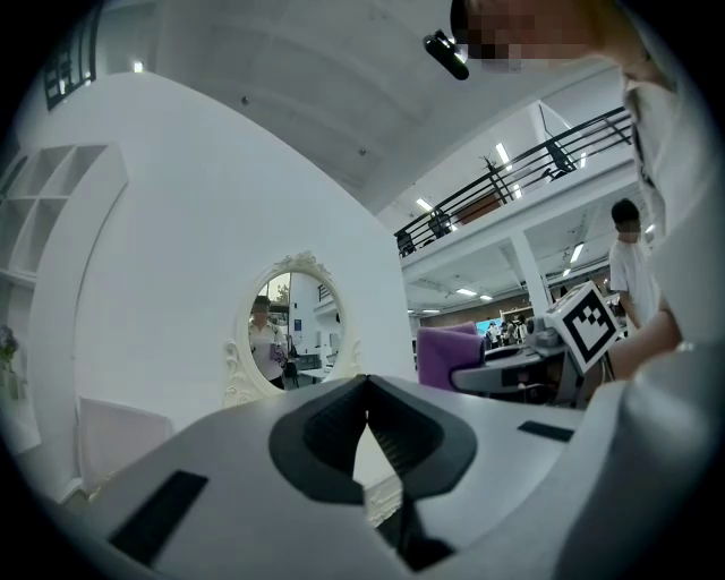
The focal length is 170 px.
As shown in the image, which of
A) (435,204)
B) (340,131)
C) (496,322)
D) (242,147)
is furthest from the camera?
(496,322)

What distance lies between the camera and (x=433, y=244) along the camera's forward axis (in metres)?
2.900

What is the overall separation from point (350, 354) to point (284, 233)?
696 millimetres

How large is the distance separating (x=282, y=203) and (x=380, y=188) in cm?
417.9

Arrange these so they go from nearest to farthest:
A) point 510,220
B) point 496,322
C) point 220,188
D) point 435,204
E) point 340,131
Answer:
point 220,188, point 510,220, point 340,131, point 435,204, point 496,322

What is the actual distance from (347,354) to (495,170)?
363.0 cm

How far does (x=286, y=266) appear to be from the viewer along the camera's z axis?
0.738 m

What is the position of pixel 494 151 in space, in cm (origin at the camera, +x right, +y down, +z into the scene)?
(307.6, -323.8, 272.7)

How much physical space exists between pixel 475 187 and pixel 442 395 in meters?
3.701

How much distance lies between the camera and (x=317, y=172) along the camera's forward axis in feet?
3.641

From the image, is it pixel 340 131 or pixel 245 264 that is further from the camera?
pixel 340 131

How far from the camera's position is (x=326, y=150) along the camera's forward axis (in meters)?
3.480

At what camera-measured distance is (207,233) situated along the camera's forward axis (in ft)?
1.880

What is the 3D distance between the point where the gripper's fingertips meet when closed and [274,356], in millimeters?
689

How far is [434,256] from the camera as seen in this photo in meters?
2.948

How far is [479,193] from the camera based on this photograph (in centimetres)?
244.2

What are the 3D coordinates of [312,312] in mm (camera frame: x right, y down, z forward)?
(-248, 111, 816)

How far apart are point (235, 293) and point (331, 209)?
78.9 cm

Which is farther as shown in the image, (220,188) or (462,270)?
(462,270)

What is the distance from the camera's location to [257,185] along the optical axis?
776 mm

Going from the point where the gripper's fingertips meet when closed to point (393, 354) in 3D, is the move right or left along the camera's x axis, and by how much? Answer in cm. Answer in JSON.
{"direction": "right", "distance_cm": 18.4}

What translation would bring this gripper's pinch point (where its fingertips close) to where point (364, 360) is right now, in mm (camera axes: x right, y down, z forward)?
(0, 323, 751)

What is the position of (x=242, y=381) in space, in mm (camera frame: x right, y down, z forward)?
(-442, 340, 511)

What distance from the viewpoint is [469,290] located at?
4.759 m

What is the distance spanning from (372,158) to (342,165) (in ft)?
2.639

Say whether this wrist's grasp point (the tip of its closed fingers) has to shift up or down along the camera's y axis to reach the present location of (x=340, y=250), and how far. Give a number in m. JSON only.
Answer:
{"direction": "up", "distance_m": 0.283}

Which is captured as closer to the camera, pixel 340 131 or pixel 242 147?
pixel 242 147
